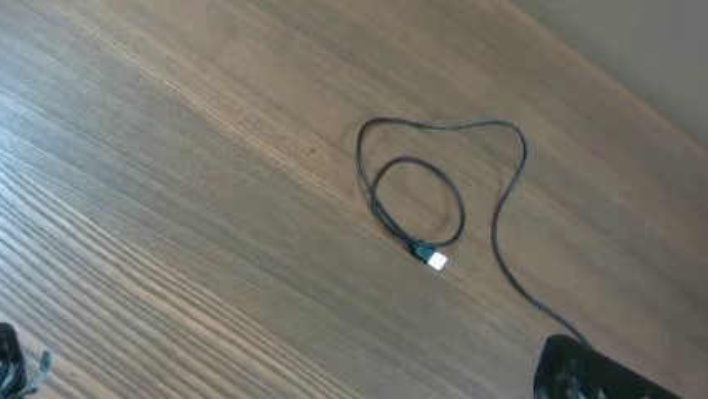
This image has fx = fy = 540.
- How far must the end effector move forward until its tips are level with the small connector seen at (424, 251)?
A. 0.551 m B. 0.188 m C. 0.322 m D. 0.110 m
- C
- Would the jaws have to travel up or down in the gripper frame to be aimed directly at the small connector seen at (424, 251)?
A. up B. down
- B
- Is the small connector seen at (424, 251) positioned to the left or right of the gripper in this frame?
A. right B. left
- A
